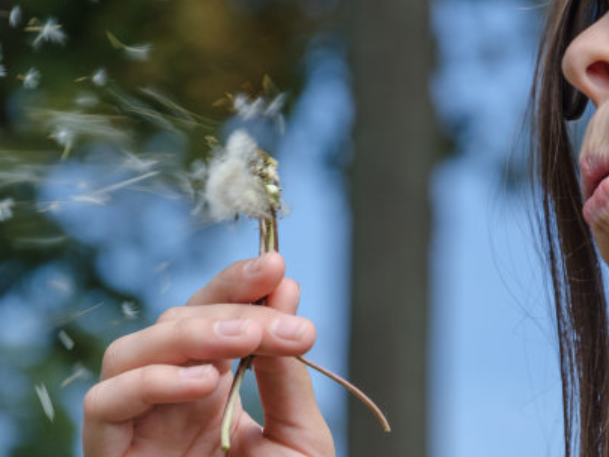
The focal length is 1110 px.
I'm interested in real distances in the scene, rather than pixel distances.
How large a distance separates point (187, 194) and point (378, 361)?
185cm

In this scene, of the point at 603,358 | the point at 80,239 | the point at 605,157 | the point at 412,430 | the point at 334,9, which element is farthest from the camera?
the point at 334,9

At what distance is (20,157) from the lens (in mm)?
2206

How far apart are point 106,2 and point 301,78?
0.82 meters

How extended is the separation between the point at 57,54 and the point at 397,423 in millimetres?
1501

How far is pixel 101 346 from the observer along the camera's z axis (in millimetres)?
3169

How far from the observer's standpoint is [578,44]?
1543mm

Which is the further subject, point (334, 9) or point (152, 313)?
point (334, 9)

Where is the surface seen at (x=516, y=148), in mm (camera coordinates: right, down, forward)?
(407, -154, 2109)

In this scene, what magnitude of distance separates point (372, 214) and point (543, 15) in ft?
5.40

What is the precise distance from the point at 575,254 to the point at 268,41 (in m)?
1.68

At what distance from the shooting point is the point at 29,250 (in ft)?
8.57

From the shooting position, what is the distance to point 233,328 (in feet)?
4.96

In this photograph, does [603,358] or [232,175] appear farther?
[603,358]

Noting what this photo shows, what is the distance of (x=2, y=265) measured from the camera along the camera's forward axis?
2.53 m

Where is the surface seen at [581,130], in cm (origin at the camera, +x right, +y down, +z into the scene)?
(48, -17, 192)

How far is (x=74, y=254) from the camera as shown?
2876mm

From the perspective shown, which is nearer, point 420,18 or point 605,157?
point 605,157

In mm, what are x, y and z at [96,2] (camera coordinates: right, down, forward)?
(-578, -631, 3091)

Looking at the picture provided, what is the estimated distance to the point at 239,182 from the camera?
5.10 ft

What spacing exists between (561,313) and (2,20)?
5.31 feet

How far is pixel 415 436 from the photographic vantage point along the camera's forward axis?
3.46 meters

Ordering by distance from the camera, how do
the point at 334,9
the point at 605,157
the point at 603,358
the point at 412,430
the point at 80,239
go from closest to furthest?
the point at 605,157, the point at 603,358, the point at 80,239, the point at 412,430, the point at 334,9
